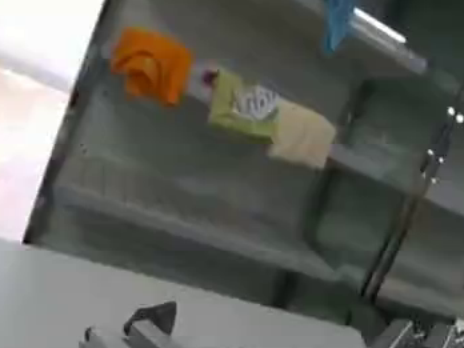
I want to know how far the fabric @ (151, 58) is from the camera. Give it in cm. -> 106.2
What does the fabric @ (151, 58) measure across? Give it in cm. -> 18.5
